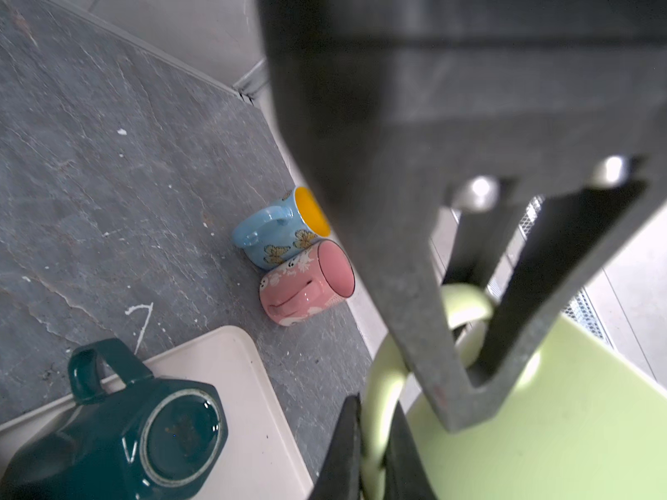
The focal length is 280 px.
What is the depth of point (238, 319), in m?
0.367
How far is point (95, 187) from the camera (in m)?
0.284
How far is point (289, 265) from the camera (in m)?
0.394
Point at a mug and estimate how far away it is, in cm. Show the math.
Location: (310, 283)
Opposite edges: (291, 259), (321, 310)
Apparent span = √((321 - 291)² + (310 - 259)²) = 59 px
Real span ≈ 7.9 cm
Depth = focal length × real span / apparent span = 280 × 7.9 / 59 = 37.5 cm
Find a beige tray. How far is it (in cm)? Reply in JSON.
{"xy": [260, 469], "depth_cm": 31.1}
